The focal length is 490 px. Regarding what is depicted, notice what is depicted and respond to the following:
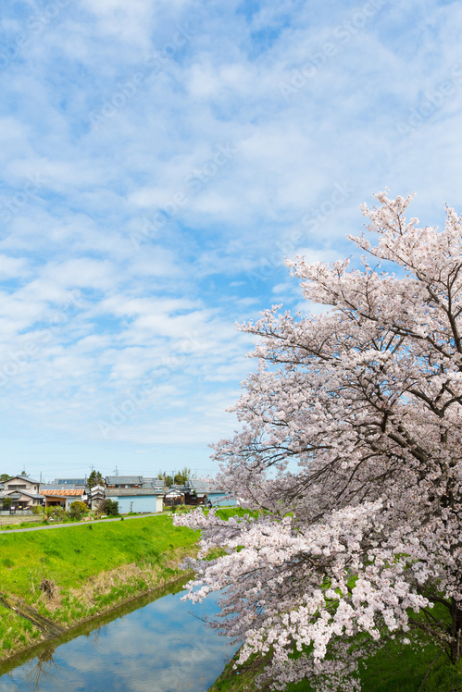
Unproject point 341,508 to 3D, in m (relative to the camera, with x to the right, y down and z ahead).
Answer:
(2.72, 4.02, 11.67)

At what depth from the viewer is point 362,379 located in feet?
36.2

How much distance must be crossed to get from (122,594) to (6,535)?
10.2 metres

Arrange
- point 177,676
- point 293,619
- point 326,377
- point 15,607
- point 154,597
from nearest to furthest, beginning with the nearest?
point 293,619
point 326,377
point 177,676
point 15,607
point 154,597

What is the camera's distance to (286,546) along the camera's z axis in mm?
8663

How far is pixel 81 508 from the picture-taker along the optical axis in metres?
67.1

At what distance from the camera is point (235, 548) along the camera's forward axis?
988 cm

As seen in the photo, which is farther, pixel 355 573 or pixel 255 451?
pixel 255 451

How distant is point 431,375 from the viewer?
12.0 metres

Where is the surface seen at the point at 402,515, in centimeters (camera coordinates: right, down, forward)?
(407, 404, 1121)

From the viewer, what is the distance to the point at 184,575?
137 feet

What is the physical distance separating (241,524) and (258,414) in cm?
258

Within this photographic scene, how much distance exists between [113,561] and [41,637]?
13344 mm

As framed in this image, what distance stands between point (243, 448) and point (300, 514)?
8.59 feet

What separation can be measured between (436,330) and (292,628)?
8444mm

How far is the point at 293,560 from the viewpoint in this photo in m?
9.60

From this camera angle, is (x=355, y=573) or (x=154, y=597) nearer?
(x=355, y=573)

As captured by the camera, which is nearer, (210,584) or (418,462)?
(210,584)

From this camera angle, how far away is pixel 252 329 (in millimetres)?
13058

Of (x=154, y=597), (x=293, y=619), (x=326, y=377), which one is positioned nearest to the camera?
(x=293, y=619)

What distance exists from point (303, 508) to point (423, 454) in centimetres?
339

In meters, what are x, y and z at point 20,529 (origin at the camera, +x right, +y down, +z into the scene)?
(-20.01, 17.59, 45.08)

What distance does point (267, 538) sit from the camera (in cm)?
862
